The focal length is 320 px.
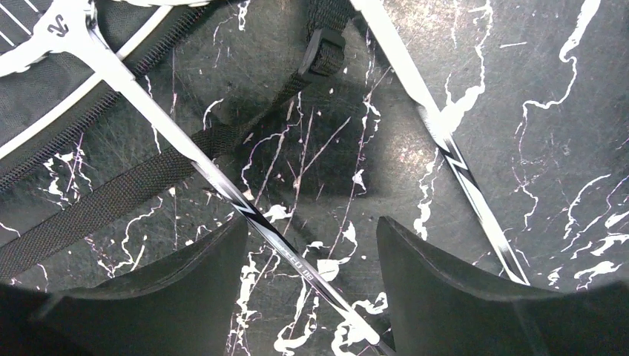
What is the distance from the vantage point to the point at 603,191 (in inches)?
6.31

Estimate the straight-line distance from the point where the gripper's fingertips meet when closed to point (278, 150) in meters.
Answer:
0.038

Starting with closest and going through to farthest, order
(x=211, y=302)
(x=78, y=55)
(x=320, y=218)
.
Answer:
(x=211, y=302)
(x=78, y=55)
(x=320, y=218)

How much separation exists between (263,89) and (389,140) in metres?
0.062

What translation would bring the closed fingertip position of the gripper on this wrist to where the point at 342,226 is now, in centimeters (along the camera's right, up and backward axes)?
(1.6, -0.5, -2.5)

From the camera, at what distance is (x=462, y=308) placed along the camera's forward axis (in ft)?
0.209

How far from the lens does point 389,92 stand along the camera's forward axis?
14.0cm

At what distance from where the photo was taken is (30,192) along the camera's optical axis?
0.553 ft

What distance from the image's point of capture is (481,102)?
0.141 m

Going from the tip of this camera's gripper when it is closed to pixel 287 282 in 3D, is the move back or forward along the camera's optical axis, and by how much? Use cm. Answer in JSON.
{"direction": "forward", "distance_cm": 4.6}

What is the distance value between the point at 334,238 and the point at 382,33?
0.106 m

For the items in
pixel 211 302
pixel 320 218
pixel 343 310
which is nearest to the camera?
pixel 211 302

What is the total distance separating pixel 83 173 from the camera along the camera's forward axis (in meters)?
0.163

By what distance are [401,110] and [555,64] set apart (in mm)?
65

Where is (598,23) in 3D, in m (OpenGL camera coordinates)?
(0.112, 0.062, -0.125)

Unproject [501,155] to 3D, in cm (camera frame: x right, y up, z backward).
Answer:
(8.9, 1.2, -15.2)

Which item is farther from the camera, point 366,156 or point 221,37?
point 366,156

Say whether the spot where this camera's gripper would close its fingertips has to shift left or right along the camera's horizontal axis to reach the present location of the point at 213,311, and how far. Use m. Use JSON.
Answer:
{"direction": "left", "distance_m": 0.030}

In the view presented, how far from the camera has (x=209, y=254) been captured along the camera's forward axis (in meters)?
0.097

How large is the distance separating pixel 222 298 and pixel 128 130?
95mm

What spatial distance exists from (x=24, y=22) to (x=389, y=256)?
6.55 inches

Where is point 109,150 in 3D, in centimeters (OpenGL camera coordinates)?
(-10.1, 1.5, -15.6)

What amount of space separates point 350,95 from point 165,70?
81 mm

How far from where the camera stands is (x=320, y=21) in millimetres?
126

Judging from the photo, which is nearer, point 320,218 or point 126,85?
point 126,85

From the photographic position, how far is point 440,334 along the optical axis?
2.93 inches

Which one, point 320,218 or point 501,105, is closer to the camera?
point 501,105
